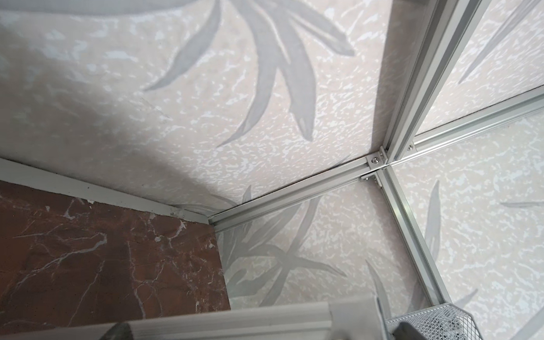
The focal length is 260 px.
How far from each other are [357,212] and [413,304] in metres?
0.182

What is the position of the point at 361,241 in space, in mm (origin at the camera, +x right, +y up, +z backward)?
(178, -133, -506)

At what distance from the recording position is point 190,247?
0.423 metres

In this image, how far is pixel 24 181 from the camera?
23.1 centimetres

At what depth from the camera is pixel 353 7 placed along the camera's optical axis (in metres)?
0.220

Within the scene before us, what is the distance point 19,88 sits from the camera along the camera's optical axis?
0.191 m

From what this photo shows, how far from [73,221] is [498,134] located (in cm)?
67.6

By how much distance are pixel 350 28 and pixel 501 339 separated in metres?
0.520

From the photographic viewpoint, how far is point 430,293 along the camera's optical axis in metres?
0.425

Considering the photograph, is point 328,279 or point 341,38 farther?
point 328,279

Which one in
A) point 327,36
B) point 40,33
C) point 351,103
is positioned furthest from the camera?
point 351,103

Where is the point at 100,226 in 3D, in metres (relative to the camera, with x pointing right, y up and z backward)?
(-0.184, -0.057, -0.279)

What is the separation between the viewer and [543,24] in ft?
1.042

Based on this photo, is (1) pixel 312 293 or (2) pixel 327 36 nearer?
(2) pixel 327 36

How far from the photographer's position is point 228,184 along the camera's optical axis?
1.509 ft

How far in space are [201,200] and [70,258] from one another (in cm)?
25.6

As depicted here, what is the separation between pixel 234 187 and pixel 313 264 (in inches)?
8.63

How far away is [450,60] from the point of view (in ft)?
0.810

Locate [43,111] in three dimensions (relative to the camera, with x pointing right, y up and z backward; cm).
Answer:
(-18.2, 4.3, -21.4)

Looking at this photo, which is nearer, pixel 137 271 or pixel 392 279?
pixel 137 271

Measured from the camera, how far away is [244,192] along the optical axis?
1.682 ft

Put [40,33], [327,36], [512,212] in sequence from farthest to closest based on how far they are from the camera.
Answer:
[512,212]
[327,36]
[40,33]

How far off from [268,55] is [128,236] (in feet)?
0.824
